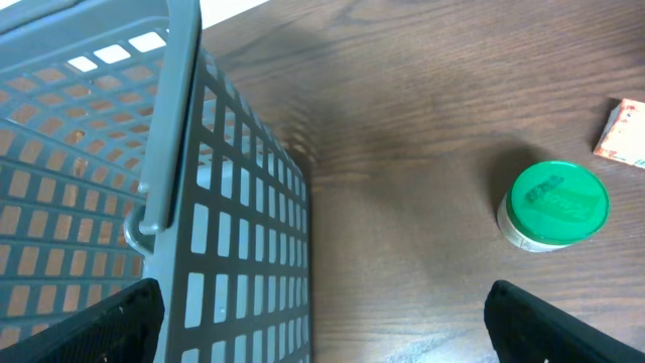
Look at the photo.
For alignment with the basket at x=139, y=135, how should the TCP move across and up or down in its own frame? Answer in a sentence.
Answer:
Aligning the claw with the basket at x=139, y=135 in the tool frame takes 206 millimetres left and 41 millimetres down.
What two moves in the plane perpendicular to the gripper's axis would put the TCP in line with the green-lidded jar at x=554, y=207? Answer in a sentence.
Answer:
In the tool frame, pointing the fingers straight at the green-lidded jar at x=554, y=207 calls for a shift of 179 millimetres right and 56 millimetres down.
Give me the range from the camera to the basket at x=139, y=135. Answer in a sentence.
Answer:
The distance between the lens and the basket at x=139, y=135 is 362 millimetres.
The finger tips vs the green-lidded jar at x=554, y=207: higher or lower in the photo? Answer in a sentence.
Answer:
In the photo, the finger tips appear lower than the green-lidded jar at x=554, y=207.
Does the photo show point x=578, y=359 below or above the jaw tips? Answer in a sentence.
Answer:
In the photo, point x=578, y=359 is below the jaw tips.
